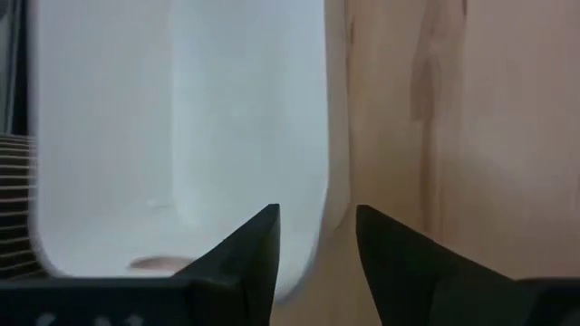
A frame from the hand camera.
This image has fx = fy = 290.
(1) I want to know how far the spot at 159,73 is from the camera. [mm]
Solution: about 210 millimeters
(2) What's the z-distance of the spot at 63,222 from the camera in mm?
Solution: about 188 millimeters
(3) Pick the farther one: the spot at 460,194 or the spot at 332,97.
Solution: the spot at 332,97
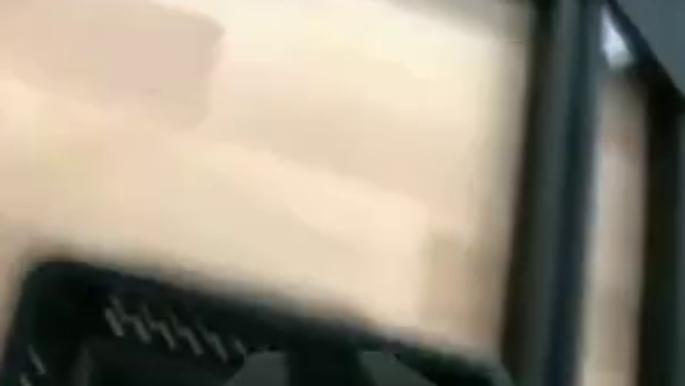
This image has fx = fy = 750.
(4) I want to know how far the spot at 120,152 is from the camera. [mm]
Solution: about 246 millimeters
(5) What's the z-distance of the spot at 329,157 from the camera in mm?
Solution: about 269 millimeters
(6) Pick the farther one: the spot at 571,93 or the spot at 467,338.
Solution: the spot at 571,93
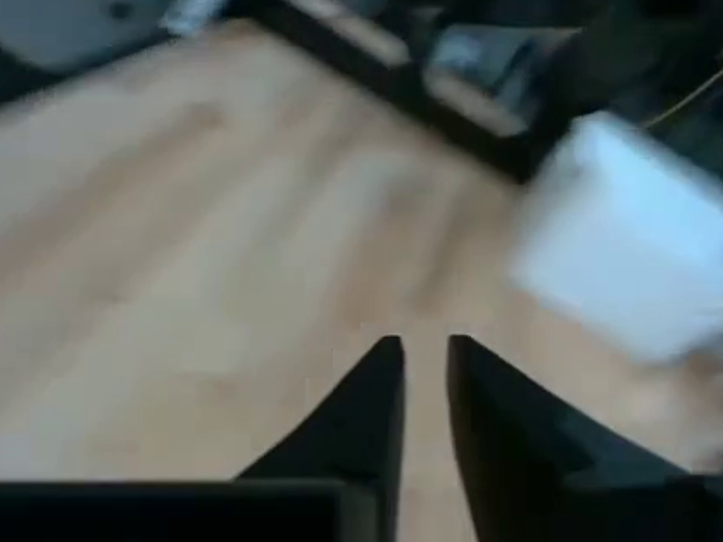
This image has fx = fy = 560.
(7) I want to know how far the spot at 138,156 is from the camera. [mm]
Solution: about 392 millimeters
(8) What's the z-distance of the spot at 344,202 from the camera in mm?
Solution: about 442 millimeters
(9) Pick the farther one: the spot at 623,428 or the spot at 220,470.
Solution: the spot at 623,428
